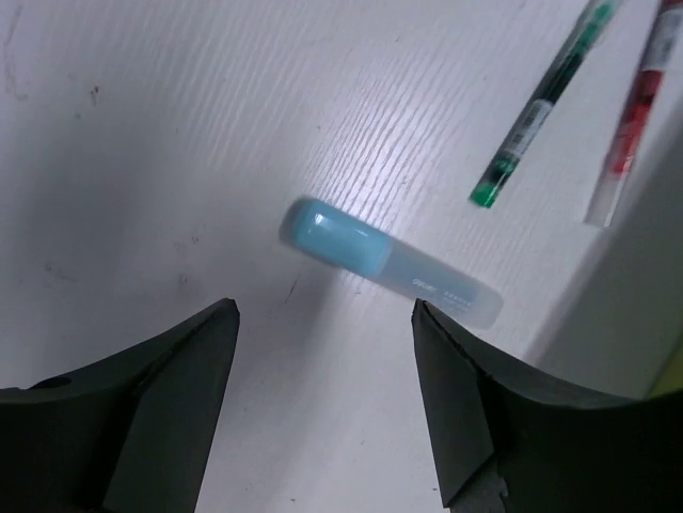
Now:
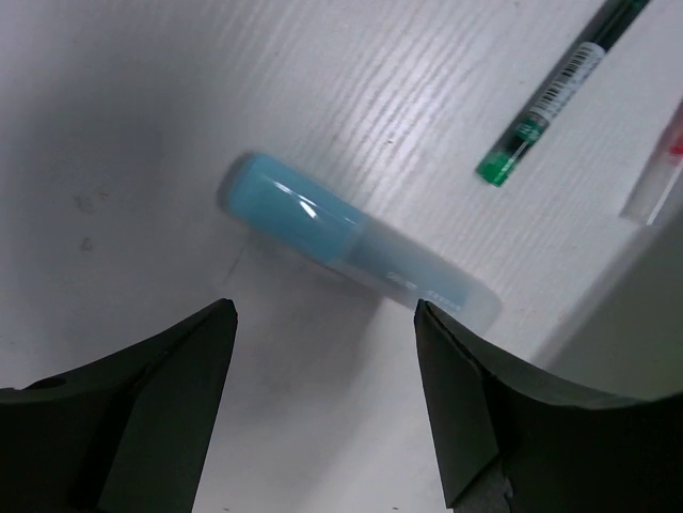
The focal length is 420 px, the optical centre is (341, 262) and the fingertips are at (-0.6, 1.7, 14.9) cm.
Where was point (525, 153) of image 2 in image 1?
[505, 182]
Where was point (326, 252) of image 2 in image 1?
[366, 268]
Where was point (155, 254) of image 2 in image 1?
[234, 282]
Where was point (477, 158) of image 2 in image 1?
[470, 189]
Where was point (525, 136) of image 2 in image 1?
[503, 169]
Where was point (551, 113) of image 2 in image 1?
[519, 152]
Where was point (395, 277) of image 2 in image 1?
[419, 283]
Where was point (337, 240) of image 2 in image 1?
[373, 258]
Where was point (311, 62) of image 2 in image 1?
[342, 130]
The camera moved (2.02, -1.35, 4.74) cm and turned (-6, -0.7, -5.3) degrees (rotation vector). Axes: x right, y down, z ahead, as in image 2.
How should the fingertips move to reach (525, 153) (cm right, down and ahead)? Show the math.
Same point in image 1: (505, 182)
Lens distortion: small
Without the rotation = (505, 182) rotated by (6, 0.7, 5.3) degrees = (524, 151)
Disparity in y = 151 - 153 = -2 px, too small to triangulate
Estimated depth ≈ 15.6 cm
Right of the camera = (x - centre x) * depth / focal length = (525 - 341) * 15.6 / 420 = 6.8 cm
Down from the camera = (y - centre y) * depth / focal length = (153 - 262) * 15.6 / 420 = -4.0 cm
From the fingertips = (right, down, depth) - fingertips = (6.8, -4.0, 15.6) - (-0.6, 1.7, 14.9) = (7.4, -5.7, 0.7) cm
Would closing now pinch that exact spot? no
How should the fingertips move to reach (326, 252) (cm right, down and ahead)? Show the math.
Same point in image 1: (366, 268)
Lens distortion: small
Without the rotation = (366, 268) rotated by (6, 0.7, 5.3) degrees = (373, 227)
Disparity in x = 373 - 326 = 47 px
Pixels from centre = 373 - 341 = 32 px
Depth = (focal length * move right - pixels from centre * move ahead) / disparity = (420 * 2.02 - 32 * 4.74) / 47 = (848.4 - 151.68) / 47 = 696.72 / 47 = 14.8 cm
Right of the camera = (x - centre x) * depth / focal length = (326 - 341) * 14.8 / 420 = -0.5 cm
Down from the camera = (y - centre y) * depth / focal length = (252 - 262) * 14.8 / 420 = -0.4 cm
From the fingertips = (right, down, depth) - fingertips = (-0.5, -0.4, 14.8) - (-0.6, 1.7, 14.9) = (0.1, -2.1, -0.1) cm
Would closing now pinch that exact spot? maybe
